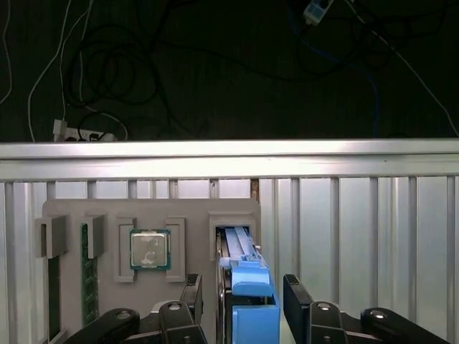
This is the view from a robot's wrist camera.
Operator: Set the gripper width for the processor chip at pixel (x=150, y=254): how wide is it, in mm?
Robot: About 35 mm.
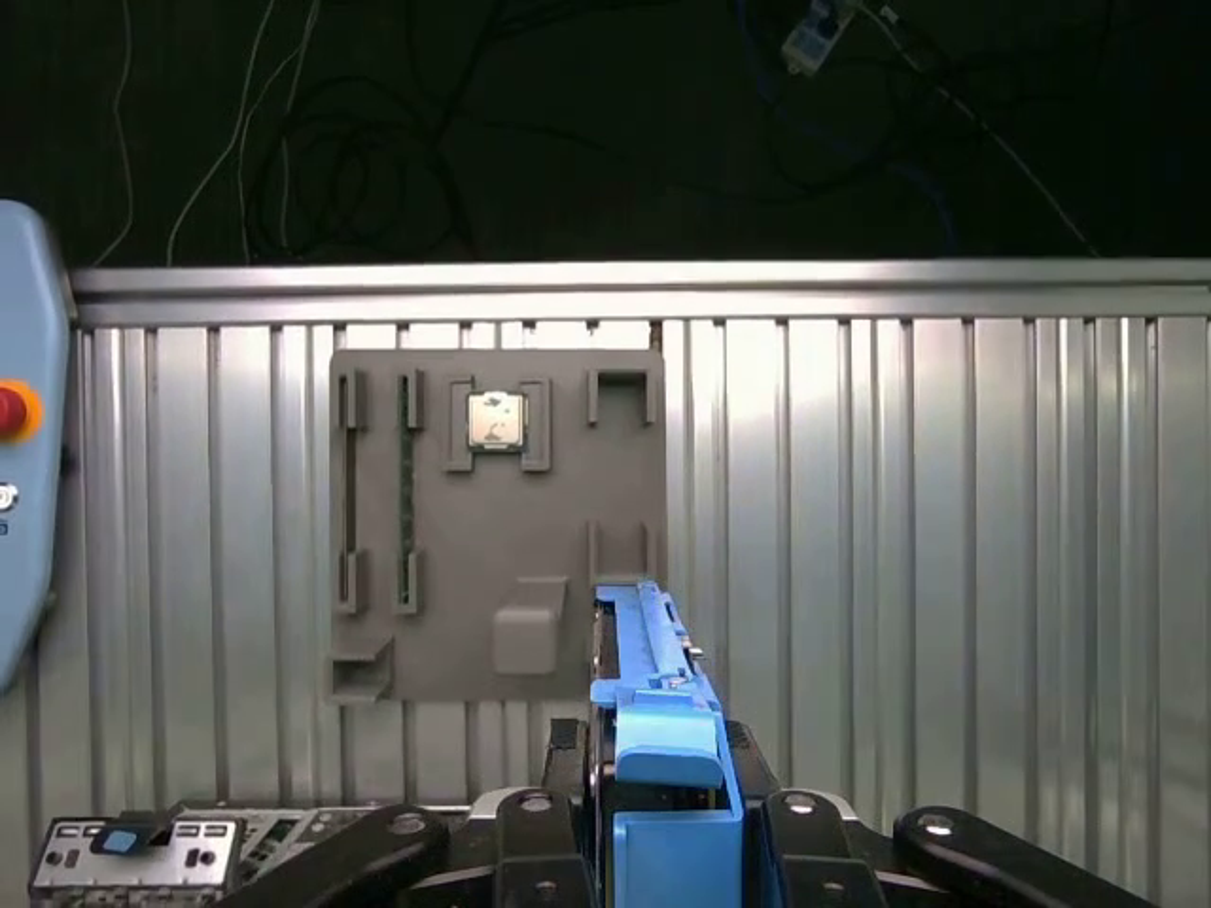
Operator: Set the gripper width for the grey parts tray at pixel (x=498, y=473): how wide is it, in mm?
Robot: About 202 mm.
